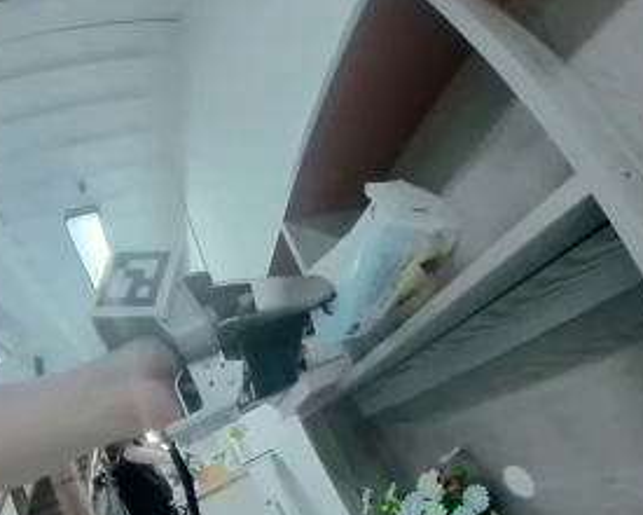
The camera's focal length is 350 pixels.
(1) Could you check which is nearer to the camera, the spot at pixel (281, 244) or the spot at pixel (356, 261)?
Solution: The spot at pixel (356, 261)
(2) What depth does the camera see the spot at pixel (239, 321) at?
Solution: 0.285 meters
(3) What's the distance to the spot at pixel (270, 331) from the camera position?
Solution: 0.308 meters
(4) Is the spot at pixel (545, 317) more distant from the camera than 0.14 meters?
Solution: Yep
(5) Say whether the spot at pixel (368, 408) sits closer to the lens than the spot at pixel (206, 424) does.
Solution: Nope
